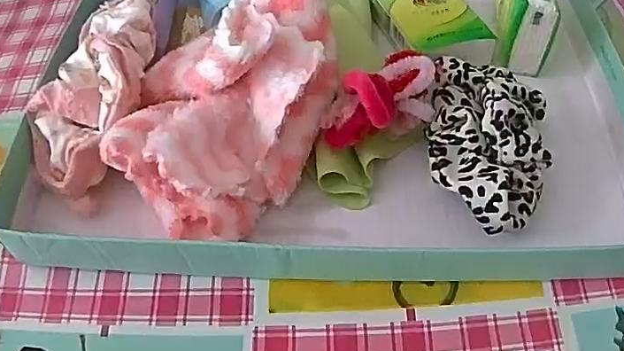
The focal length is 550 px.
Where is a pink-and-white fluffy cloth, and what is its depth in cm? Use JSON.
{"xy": [222, 141], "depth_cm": 20.9}
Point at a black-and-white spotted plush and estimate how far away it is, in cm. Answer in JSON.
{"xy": [488, 153], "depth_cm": 21.1}
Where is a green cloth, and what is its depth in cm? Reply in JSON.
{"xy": [341, 169], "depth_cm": 22.0}
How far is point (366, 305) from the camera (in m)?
0.207
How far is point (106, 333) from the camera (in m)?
0.208
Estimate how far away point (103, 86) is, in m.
0.218
